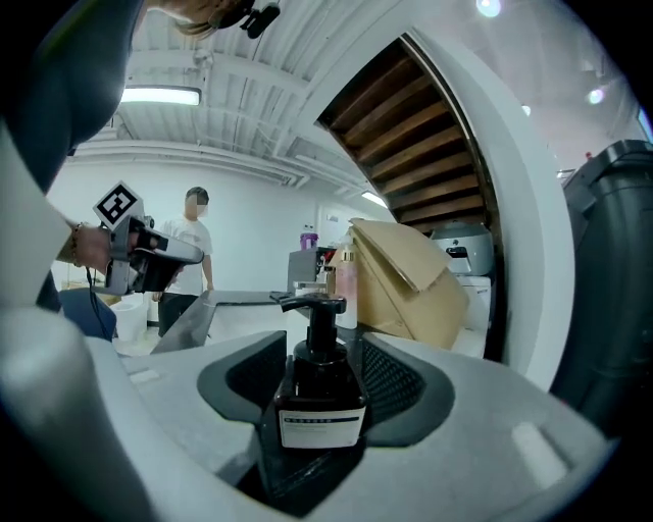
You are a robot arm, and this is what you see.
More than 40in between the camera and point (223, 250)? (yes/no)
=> yes
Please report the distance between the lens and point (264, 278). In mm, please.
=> Roughly 2423mm from the viewpoint.
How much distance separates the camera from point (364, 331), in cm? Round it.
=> The depth is 38cm.
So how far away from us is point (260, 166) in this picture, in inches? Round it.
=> Point (260, 166) sits about 82in away.
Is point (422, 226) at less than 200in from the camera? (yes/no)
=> yes
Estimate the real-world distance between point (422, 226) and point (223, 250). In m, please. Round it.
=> Approximately 3.03m.
